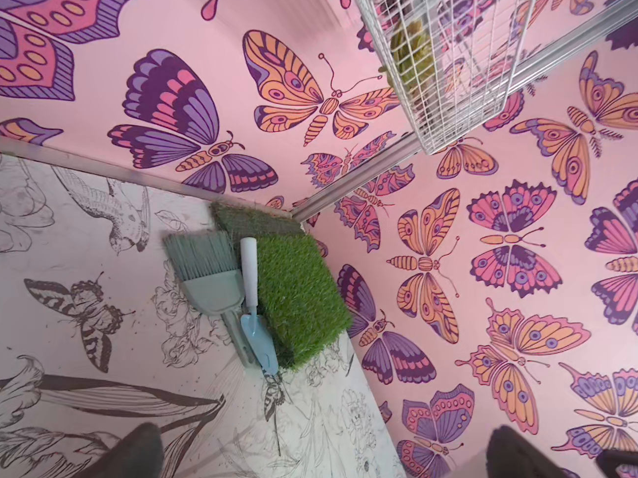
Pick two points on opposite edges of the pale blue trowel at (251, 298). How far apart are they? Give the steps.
Physical size ≈ 19.2 cm
Edges: (241, 239), (264, 373)
Size in pixels = sqrt((264 - 241)^2 + (373 - 239)^2) = 136 px
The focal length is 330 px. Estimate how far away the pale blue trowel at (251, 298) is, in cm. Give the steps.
Depth = focal length * physical size / size in pixels = 330 * 19.2 / 136 = 46.6 cm
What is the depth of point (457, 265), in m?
0.768
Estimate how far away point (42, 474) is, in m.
0.235
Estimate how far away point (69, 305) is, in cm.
29.7
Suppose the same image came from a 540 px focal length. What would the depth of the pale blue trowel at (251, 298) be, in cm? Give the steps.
Depth = focal length * physical size / size in pixels = 540 * 19.2 / 136 = 76.2 cm
